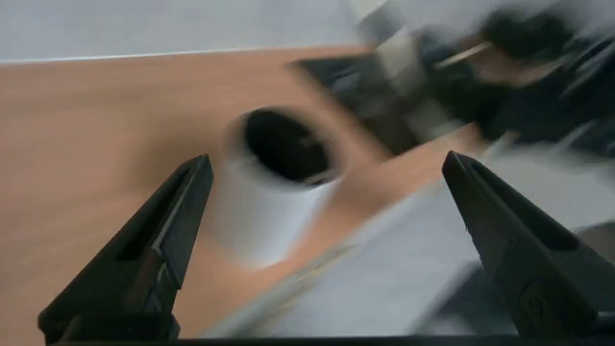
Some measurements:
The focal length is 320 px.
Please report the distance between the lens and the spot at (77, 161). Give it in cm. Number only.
47.3
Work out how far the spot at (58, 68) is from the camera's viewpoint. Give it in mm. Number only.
574
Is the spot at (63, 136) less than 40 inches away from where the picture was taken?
yes
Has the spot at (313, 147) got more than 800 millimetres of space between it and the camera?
no
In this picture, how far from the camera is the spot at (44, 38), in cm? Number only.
56.9
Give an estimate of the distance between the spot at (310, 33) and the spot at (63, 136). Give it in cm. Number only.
79.0
